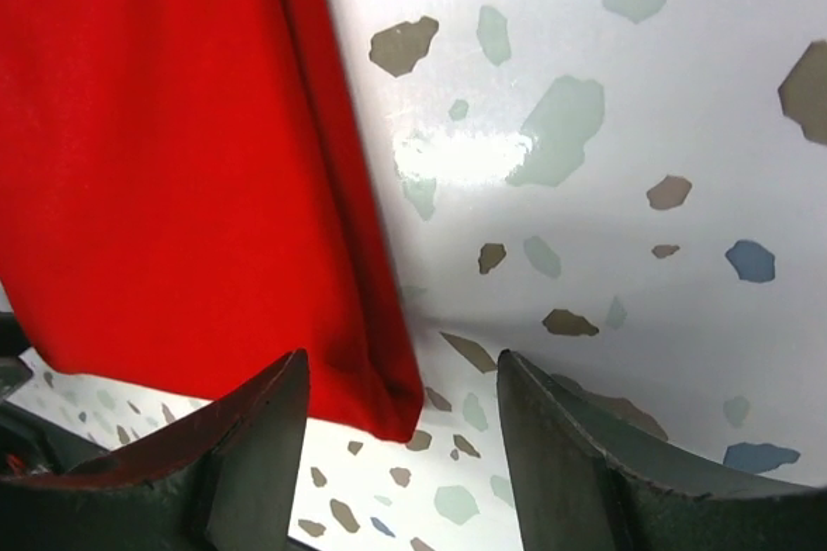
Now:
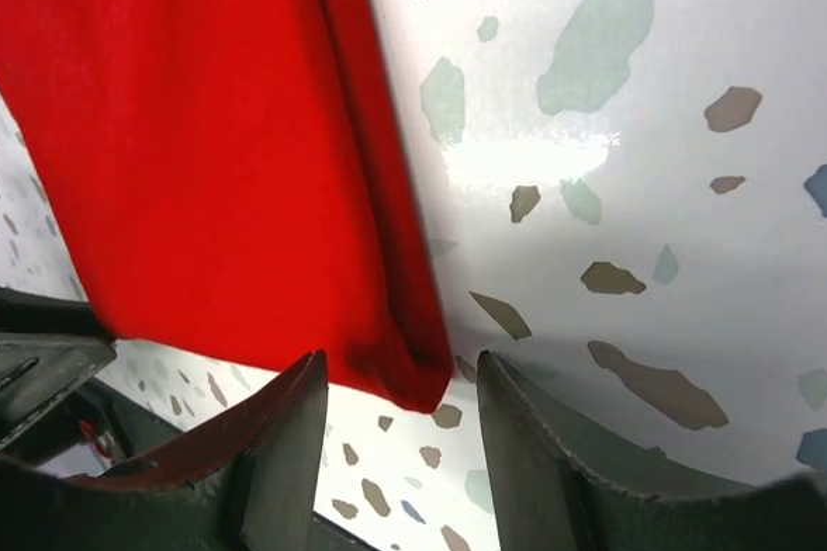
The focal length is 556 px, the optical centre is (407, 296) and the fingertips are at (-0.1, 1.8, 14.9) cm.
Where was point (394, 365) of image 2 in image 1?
[369, 390]
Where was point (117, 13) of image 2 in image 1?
[74, 64]
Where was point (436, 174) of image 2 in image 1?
[408, 229]
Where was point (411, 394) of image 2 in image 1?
[385, 418]
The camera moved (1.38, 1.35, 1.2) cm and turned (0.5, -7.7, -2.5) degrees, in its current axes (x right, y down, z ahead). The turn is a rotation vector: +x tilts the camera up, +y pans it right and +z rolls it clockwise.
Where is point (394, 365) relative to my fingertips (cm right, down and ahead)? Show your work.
In image 1: (369, 390)
Lens distortion: small
Corrected for the turn = (369, 390) rotated by (-0.5, 7.7, 2.5) degrees = (440, 395)
Parallax in x = 440 − 394 = 46 px
Pixels from centre = 440 − 407 = 33 px
Depth = (focal length × move right − pixels from centre × move ahead) ÷ parallax = (556 × 1.38 − 33 × 1.2) ÷ 46 = (767.28 − 39.6) ÷ 46 = 727.68 ÷ 46 = 15.8 cm
Right of the camera = (x − centre x) × depth ÷ focal length = (394 − 407) × 15.8 ÷ 556 = -0.4 cm
Down from the camera = (y − centre y) × depth ÷ focal length = (365 − 296) × 15.8 ÷ 556 = 2.0 cm
Offset = (right, down, depth) − fingertips = (-0.4, 2.0, 15.8) − (-0.1, 1.8, 14.9) = (-0.3, 0.2, 0.9) cm
Would closing now pinch that exact spot? yes
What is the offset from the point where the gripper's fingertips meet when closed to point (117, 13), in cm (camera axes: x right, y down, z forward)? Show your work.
In image 1: (74, 64)
Lens distortion: small
Corrected for the turn = (74, 64) rotated by (-0.5, 7.7, 2.5) degrees = (179, 73)
Parallax in x = 179 − 117 = 62 px
Pixels from centre = 179 − 407 = -228 px
Depth = (focal length × move right − pixels from centre × move ahead) ÷ parallax = (556 × 1.38 − (-228) × 1.2) ÷ 62 = (767.28 − (-273.6)) ÷ 62 = 1040.88 ÷ 62 = 16.8 cm
Right of the camera ≈ -8.9 cm
Down from the camera ≈ -8.7 cm
Offset = (right, down, depth) − fingertips = (-8.9, -8.7, 16.8) − (-0.1, 1.8, 14.9) = (-8.8, -10.5, 1.9) cm
Would closing now pinch that exact spot? no
